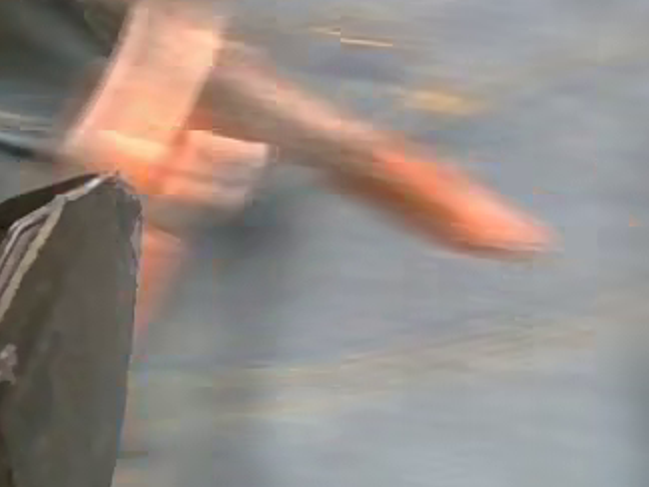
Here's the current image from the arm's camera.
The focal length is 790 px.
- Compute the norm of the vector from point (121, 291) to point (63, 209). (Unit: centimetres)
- approx. 2.1 centimetres
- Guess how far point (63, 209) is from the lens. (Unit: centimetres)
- approx. 7.7 centimetres
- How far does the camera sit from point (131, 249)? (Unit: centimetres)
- approx. 10.1 centimetres
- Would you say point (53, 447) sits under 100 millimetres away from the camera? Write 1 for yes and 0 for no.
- 1
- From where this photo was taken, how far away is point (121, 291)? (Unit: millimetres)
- approx. 96 millimetres
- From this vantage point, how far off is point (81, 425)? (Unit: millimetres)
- approx. 77 millimetres
